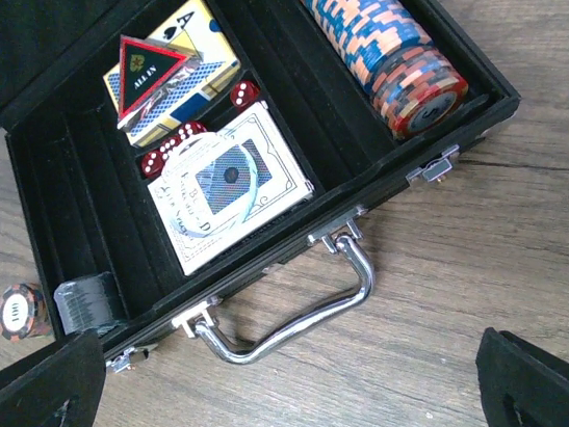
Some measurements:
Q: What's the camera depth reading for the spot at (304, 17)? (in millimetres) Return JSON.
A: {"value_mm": 242}
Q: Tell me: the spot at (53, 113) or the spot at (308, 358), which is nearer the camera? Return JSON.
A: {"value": "spot at (308, 358)"}
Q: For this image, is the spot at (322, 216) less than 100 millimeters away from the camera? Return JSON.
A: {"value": false}
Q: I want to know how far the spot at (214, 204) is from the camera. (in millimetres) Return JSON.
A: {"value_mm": 228}
